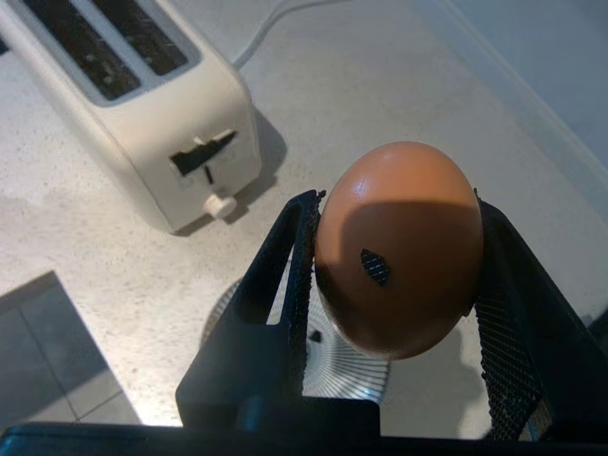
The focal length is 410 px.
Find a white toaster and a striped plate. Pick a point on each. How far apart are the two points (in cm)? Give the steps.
White toaster: at (136, 108), depth ≈ 30.3 cm
Striped plate: at (327, 368), depth ≈ 41.0 cm
Difference in the image plane ≈ 26.7 cm
Depth difference = 41.0 − 30.3 = 10.7 cm
Total distance = √(difference in the image plane² + depth difference²) = √(26.7² + 10.7²) = 28.8 cm
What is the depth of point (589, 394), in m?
0.07
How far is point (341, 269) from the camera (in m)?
0.10
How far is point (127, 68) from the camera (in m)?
0.31
